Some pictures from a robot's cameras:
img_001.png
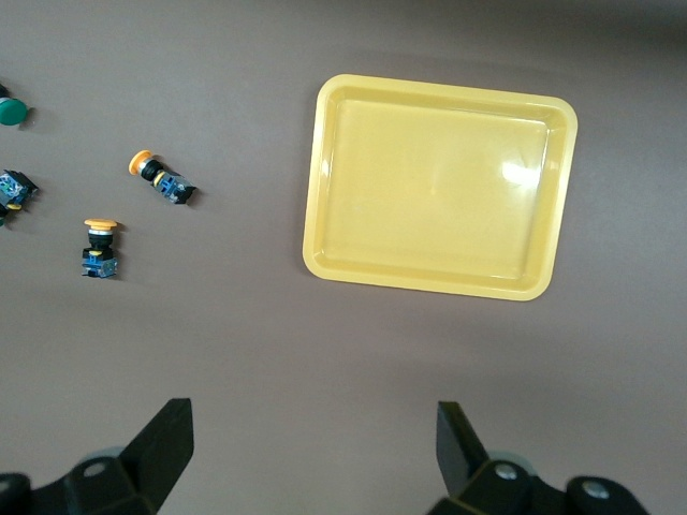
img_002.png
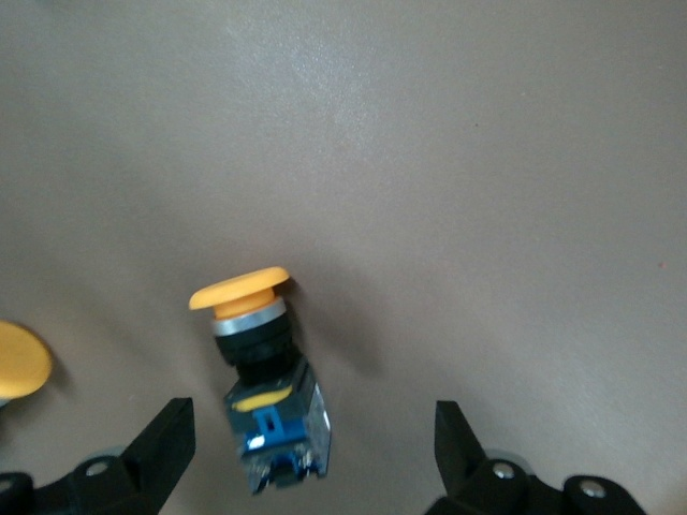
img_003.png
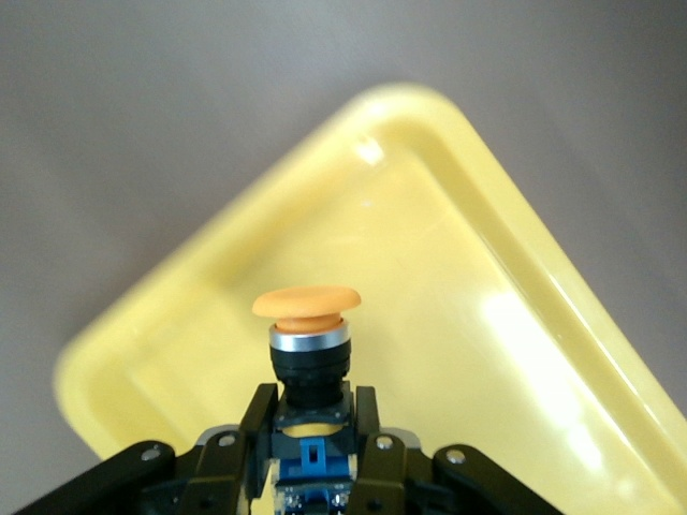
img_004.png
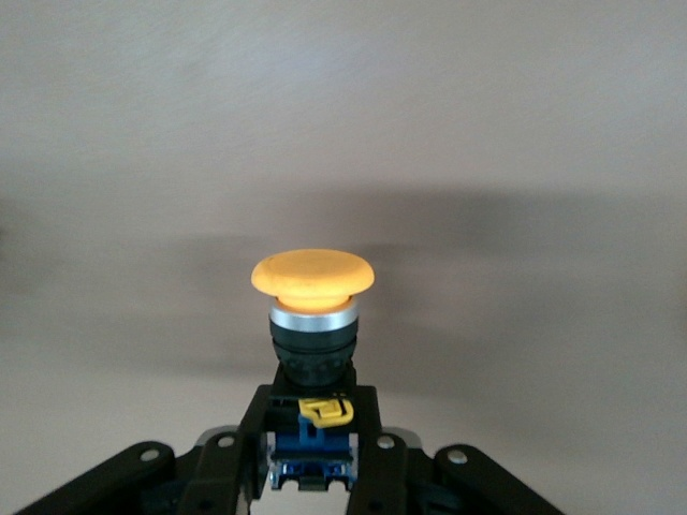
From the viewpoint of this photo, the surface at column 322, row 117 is 189 millimeters away.
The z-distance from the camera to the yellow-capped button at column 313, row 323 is 128 millimeters.
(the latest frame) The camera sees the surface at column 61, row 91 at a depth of 189 millimeters.
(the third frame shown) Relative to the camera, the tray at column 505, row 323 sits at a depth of 235 millimeters.
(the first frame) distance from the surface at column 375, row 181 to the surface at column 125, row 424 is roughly 516 millimeters
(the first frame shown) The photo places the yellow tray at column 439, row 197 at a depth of 566 millimeters.
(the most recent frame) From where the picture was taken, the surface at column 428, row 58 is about 181 millimeters away.
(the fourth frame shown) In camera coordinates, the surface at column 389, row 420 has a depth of 236 millimeters.
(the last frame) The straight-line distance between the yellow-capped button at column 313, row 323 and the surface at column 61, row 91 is 167 millimeters.
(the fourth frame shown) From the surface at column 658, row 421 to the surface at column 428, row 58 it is 233 millimeters.
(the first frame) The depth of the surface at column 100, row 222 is 560 millimeters.
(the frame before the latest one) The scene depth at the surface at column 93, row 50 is 220 millimeters.
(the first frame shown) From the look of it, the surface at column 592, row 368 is 586 millimeters from the camera.
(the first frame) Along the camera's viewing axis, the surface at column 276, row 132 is 561 millimeters out.
